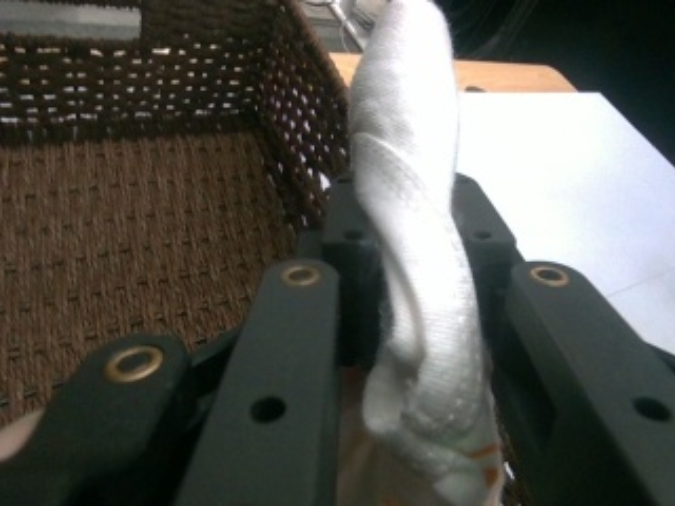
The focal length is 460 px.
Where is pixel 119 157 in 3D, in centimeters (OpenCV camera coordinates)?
(-15.2, -6.7, 32.8)

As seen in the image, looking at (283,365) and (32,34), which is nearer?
(283,365)

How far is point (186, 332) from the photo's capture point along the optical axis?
0.27 m

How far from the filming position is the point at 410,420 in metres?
0.08

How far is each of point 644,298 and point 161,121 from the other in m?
0.46

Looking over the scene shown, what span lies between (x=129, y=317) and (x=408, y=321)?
22.3cm

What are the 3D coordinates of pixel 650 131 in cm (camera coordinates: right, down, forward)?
(69.0, -26.7, 95.9)

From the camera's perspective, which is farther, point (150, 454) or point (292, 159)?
point (292, 159)

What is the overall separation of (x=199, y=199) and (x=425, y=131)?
10.36 inches

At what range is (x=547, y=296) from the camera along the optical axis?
0.07m

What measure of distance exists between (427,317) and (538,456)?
0.091ft

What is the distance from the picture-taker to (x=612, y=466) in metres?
0.05

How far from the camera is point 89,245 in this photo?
0.28 m

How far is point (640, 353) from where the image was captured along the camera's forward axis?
60 mm

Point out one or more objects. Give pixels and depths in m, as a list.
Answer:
- cloth (416, 262): 0.083 m

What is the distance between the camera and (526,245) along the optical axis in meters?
0.41

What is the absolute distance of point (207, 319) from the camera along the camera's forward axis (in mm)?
275

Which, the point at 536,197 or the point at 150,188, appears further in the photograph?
the point at 536,197
